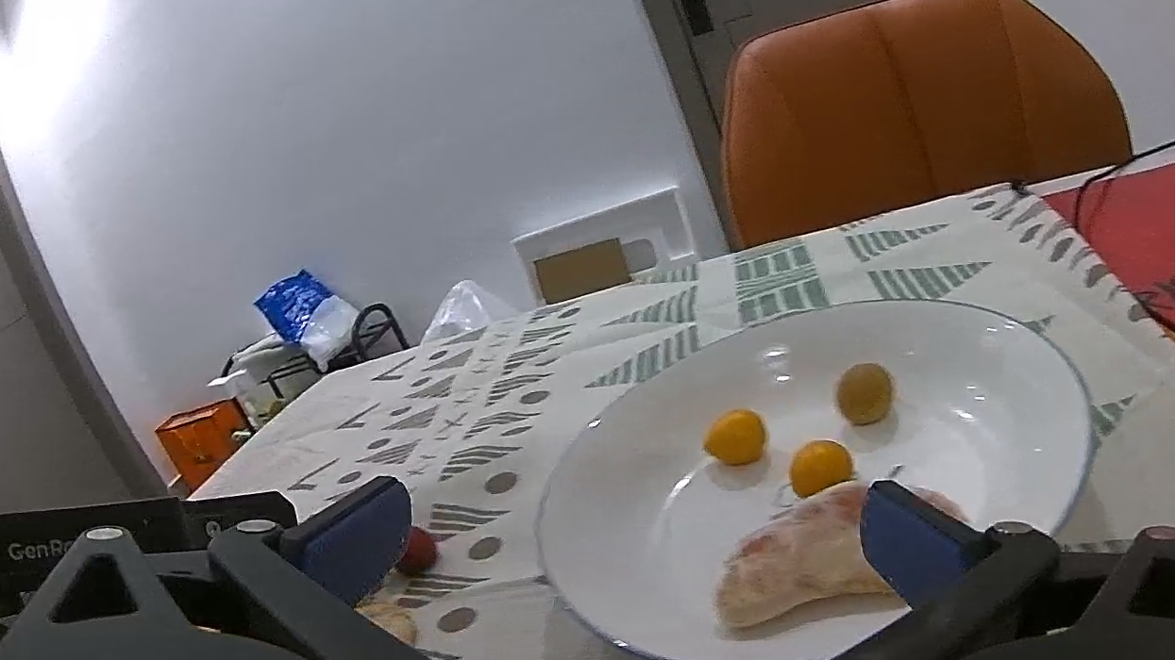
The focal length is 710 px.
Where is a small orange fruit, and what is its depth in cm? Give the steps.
Location: (734, 439)
Opposite edges: (705, 437), (766, 437)
Size in the image = 766 - 705 = 61 px
Physical size ≈ 2.6 cm
Distance from the camera = focal length · physical size / size in the image = 710 · 2.6 / 61 = 30.3 cm
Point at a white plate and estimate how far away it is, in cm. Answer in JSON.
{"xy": [640, 519], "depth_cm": 27.7}
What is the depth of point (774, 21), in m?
1.551
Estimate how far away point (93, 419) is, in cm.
218.5
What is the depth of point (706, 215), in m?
1.770
